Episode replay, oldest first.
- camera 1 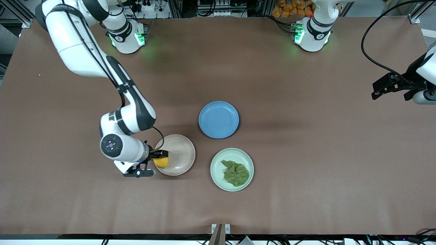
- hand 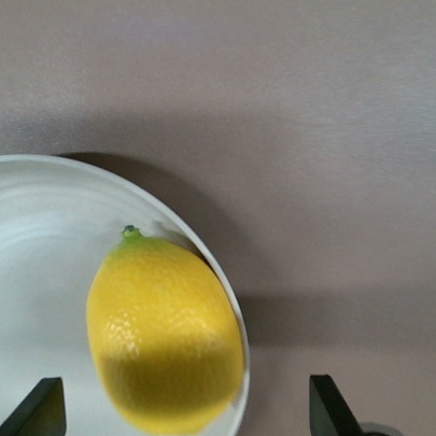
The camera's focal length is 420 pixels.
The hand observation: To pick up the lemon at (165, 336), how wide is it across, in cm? 6.1 cm
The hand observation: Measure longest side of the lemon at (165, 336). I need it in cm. 9.3 cm
